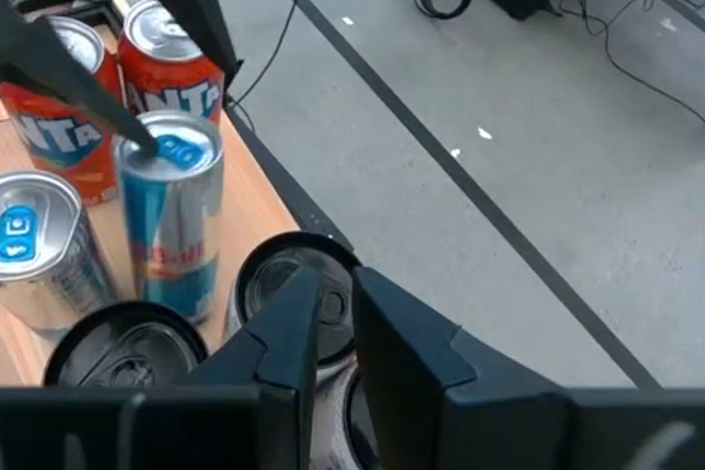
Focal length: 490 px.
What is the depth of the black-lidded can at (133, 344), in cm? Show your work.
Physical size ≈ 4.8 cm
Opposite edges: (59, 344), (204, 344)
Size in the image = 204 - 59 = 145 px
Distance from the camera = focal length × physical size / size in the image = 490 × 4.8 / 145 = 16.2 cm
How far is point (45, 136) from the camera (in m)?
0.272
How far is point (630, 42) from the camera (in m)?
2.313
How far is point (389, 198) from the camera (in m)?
1.622
